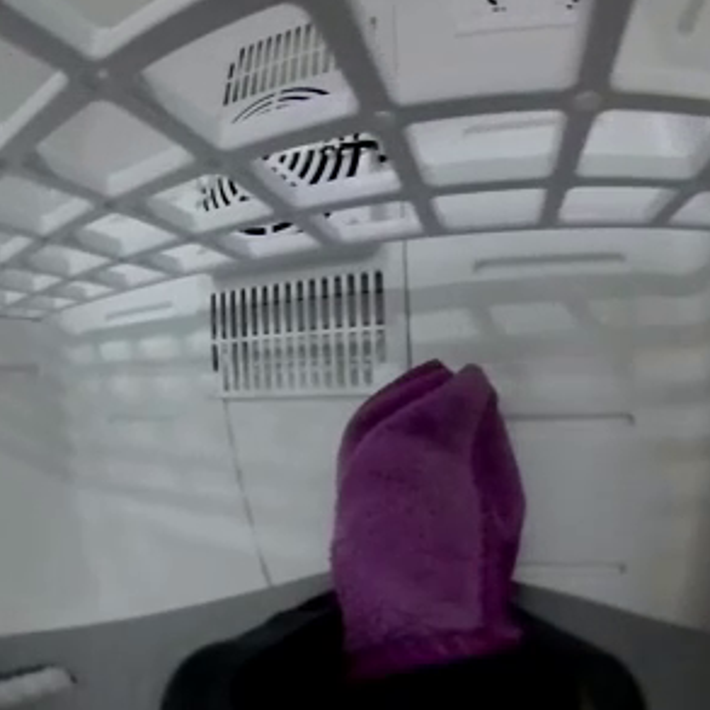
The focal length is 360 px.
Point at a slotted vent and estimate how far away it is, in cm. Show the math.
Location: (311, 335)
Endpoints: (299, 278), (312, 393)
Apparent size = √((312 - 299)² + (393 - 278)²) = 116 px
True size ≈ 4.9 cm
Distance = focal length × true size / apparent size = 360 × 4.9 / 116 = 15.2 cm
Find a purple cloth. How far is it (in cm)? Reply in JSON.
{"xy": [430, 490], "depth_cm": 9.3}
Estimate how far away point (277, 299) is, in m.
0.150
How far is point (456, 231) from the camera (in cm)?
11.2
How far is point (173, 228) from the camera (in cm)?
8.9
